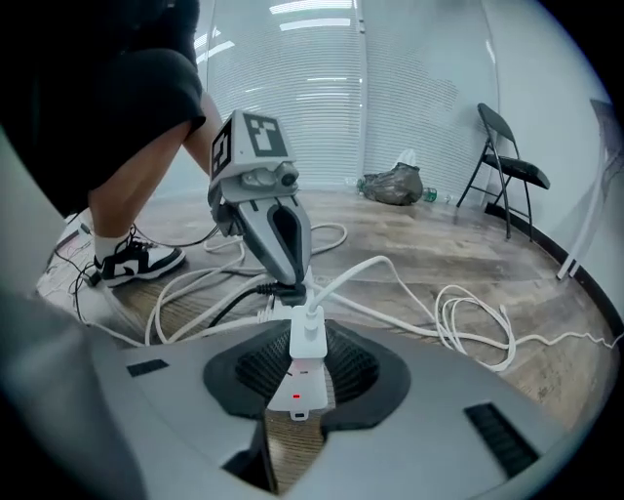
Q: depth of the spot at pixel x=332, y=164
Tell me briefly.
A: The spot at pixel x=332, y=164 sits about 35.7 in away.
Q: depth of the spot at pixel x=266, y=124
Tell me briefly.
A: The spot at pixel x=266, y=124 sits about 5.8 in away.
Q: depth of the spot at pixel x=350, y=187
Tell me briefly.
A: The spot at pixel x=350, y=187 sits about 36.7 in away.
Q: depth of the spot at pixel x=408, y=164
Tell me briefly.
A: The spot at pixel x=408, y=164 sits about 26.0 in away.
